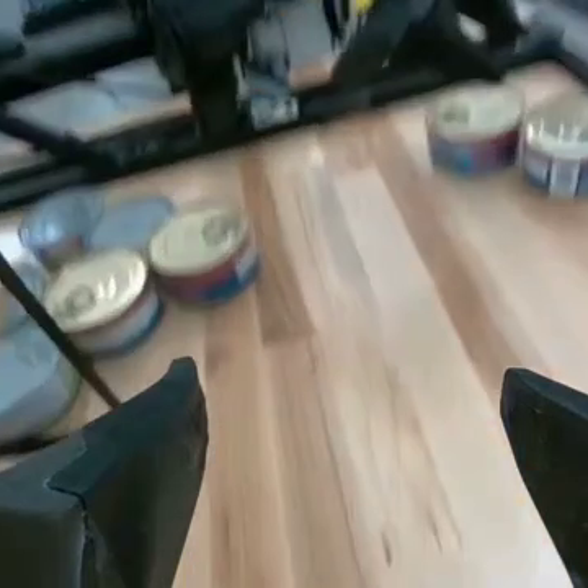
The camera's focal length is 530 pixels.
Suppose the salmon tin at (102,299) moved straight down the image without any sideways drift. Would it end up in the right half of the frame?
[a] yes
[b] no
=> b
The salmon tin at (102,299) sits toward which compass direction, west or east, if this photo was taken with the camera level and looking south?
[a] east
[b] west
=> a
